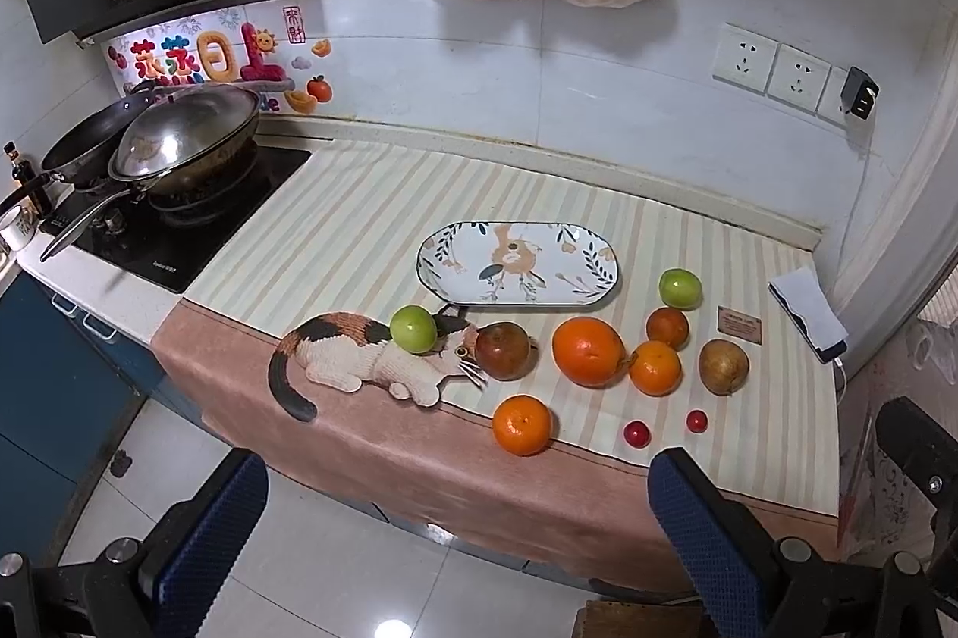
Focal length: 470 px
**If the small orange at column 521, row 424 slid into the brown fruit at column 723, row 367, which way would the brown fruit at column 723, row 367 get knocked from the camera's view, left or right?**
right

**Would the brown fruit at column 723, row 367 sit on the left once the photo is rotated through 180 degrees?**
yes

